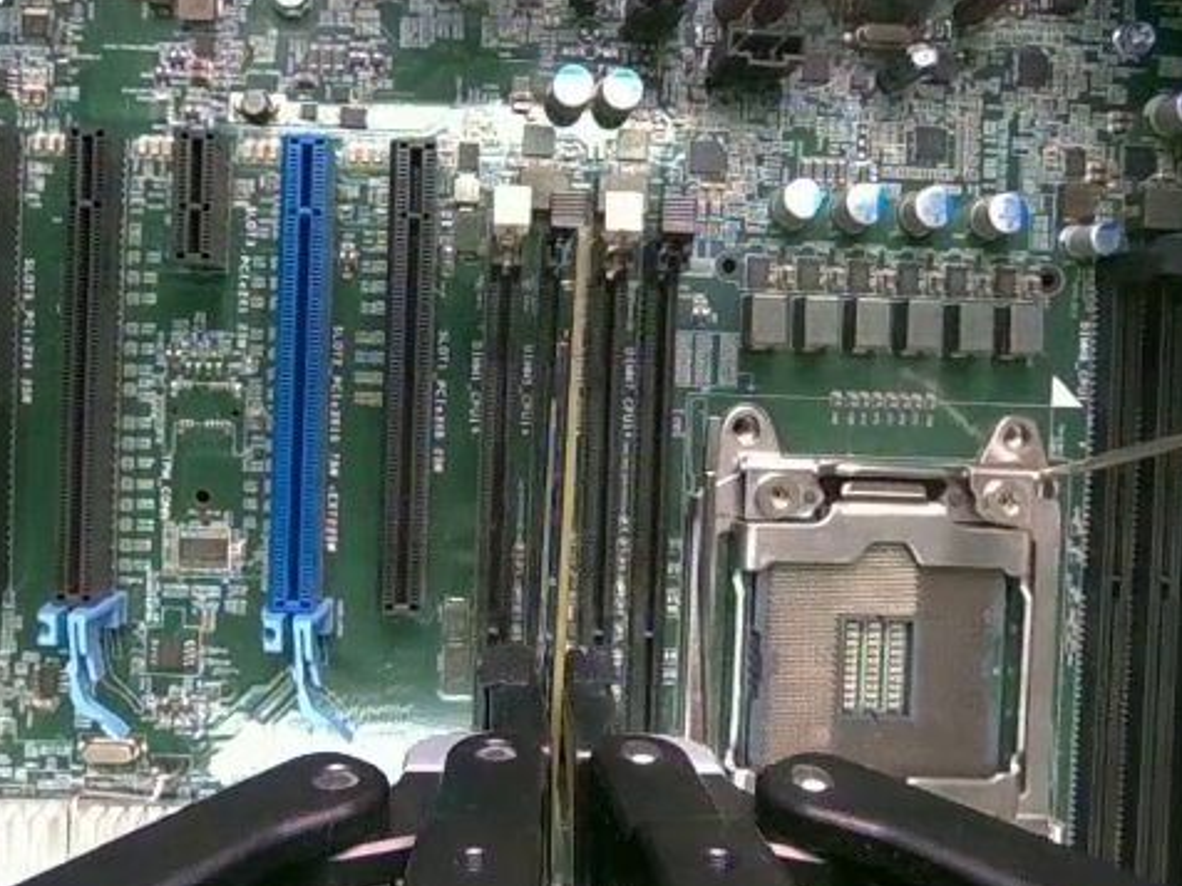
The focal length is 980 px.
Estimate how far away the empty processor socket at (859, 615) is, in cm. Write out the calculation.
True span ≈ 7.2 cm
Opposite edges: (711, 609), (1056, 625)
Span in pixels = √((1056 − 711)² + (625 − 609)²) = 345 px
Distance from the camera = focal length × true span / span in pixels = 980 × 7.2 / 345 = 20.5 cm
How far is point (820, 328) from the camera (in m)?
0.19
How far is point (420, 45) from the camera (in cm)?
19.4
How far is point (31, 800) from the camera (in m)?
0.19
